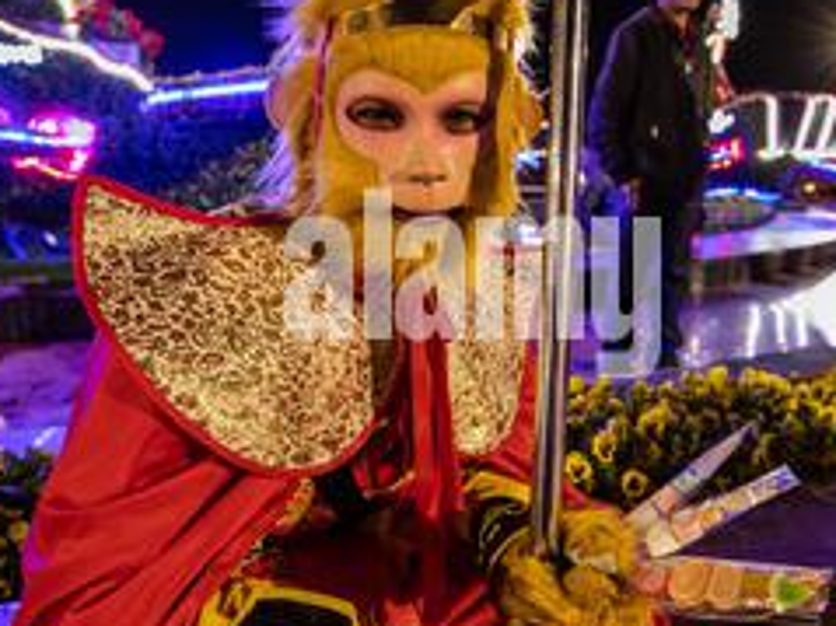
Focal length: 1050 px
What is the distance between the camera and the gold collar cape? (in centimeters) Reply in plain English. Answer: Around 108.8 centimetres.
